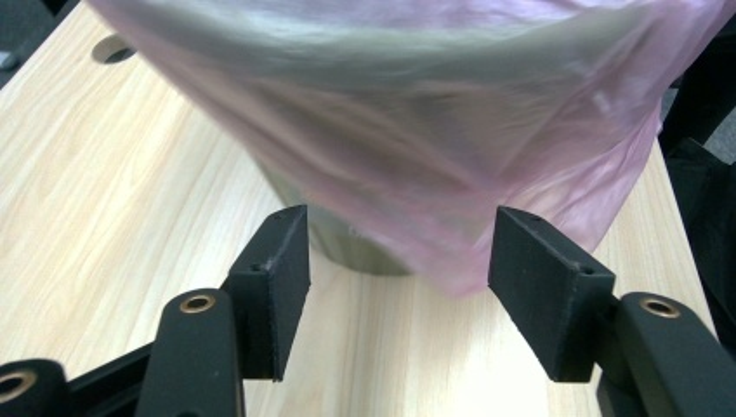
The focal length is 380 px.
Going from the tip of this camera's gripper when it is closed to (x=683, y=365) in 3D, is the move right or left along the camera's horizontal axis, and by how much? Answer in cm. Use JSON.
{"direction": "right", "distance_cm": 3.7}

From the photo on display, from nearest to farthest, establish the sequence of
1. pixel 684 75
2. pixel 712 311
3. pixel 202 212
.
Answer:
pixel 202 212
pixel 712 311
pixel 684 75

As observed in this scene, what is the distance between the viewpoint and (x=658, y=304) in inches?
2.70

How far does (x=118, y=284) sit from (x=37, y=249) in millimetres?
76

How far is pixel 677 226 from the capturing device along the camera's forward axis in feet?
0.876

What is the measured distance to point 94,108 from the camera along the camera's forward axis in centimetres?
34.7

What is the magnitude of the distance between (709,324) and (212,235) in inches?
13.18

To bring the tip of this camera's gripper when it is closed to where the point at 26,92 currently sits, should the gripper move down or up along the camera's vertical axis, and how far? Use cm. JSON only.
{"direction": "up", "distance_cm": 11.9}

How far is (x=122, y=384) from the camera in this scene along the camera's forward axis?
0.064 m

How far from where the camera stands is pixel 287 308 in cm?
8.3

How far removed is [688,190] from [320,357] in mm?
428

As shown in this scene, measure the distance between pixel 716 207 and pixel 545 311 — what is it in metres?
0.422

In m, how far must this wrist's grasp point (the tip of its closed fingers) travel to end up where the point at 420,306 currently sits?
0.146

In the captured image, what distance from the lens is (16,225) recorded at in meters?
0.287

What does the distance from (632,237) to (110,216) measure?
1.269 ft

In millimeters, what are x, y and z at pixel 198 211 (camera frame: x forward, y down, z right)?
(288, 2, -130)

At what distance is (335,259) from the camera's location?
0.854 feet

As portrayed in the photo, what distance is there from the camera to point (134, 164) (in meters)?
0.313

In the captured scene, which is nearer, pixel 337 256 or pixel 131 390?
pixel 131 390

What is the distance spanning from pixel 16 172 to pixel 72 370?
0.188 metres

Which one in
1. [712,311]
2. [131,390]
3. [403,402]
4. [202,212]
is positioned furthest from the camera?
[712,311]

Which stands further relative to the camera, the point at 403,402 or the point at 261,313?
the point at 403,402

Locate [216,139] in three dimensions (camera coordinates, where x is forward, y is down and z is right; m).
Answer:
(0.323, -0.059, -0.131)

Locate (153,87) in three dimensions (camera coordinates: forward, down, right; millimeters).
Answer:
(358, -116, -205)

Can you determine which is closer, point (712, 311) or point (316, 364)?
point (316, 364)

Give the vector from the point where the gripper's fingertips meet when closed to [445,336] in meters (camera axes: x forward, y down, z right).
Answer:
(0.123, 0.073, 0.039)

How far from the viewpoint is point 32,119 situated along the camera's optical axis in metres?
0.343
